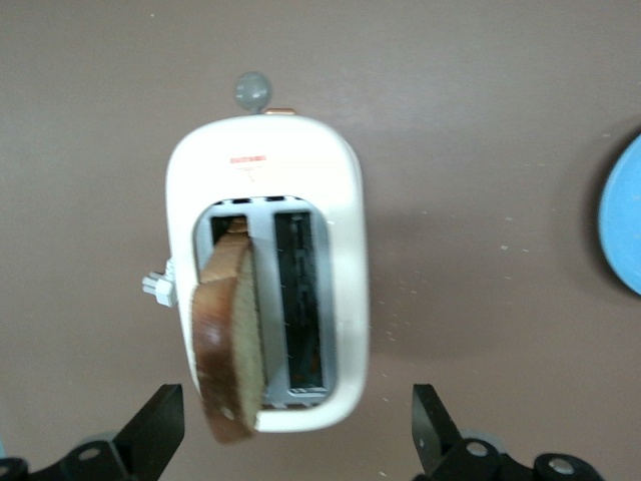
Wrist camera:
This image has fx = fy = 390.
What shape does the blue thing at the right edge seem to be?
Round, like a disc

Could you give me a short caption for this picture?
A slice of bread leans out of a white toaster on a brown surface.

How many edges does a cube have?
Twelve

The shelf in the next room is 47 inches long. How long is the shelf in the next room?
47 inches

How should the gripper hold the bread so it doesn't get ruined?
Gently, without squashing it

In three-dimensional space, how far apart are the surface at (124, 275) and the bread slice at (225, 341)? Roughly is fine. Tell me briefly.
They're about 305 mm apart.

